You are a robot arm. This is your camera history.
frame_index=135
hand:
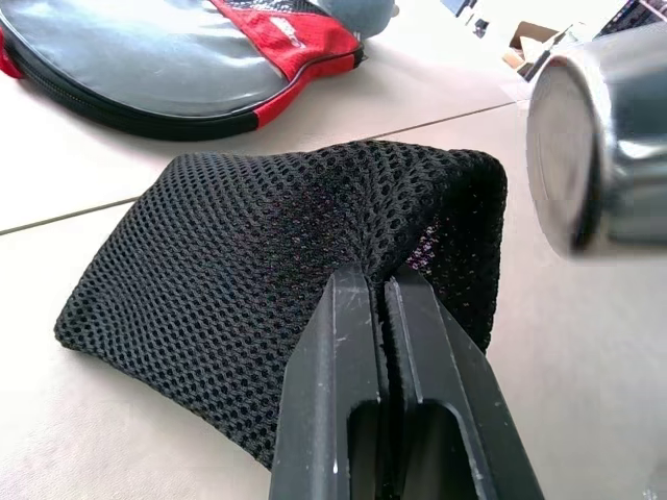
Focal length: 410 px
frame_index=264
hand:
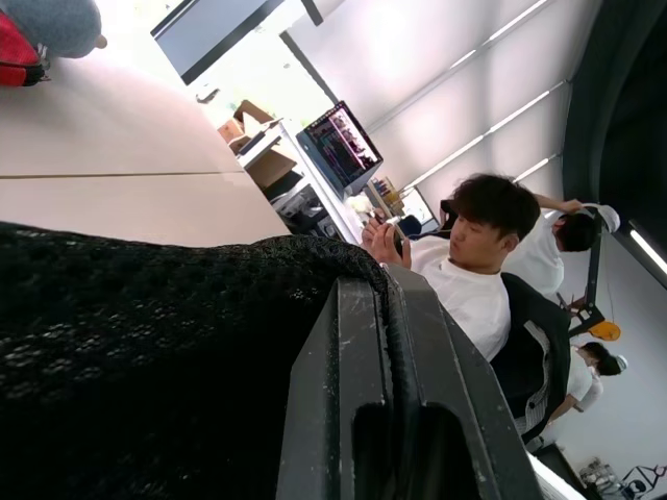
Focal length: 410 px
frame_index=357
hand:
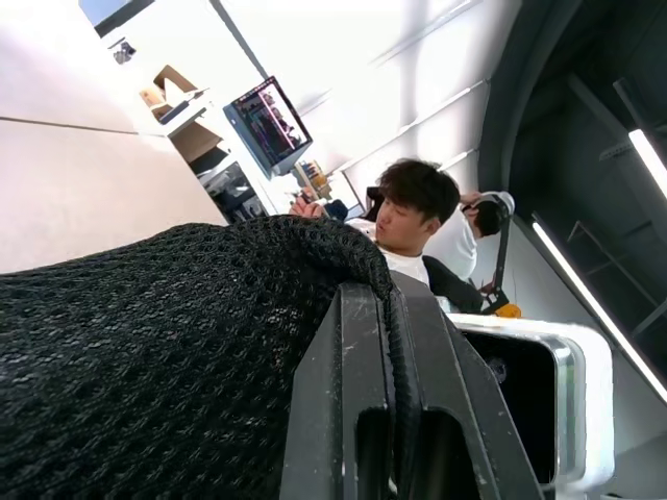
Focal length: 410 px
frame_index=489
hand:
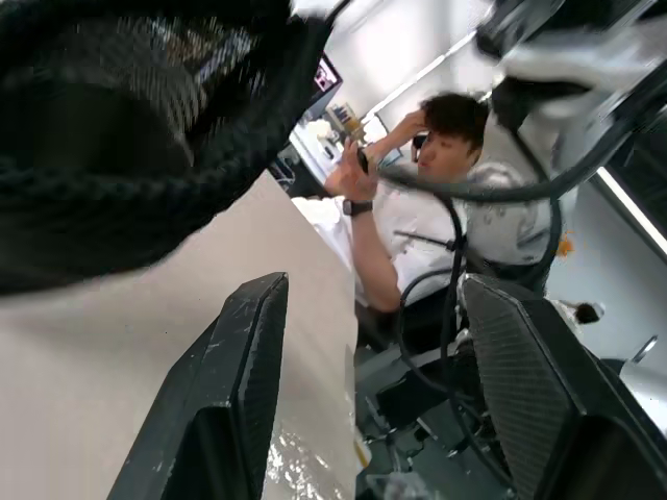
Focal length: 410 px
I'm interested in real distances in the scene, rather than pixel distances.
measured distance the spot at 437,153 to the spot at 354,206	0.229 m
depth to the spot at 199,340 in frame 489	0.071 m
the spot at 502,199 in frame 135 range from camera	0.110 m
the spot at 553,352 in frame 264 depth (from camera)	0.915 m
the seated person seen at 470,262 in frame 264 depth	0.950 m
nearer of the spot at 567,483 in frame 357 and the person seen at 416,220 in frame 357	The spot at 567,483 in frame 357
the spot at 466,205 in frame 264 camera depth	0.916 m
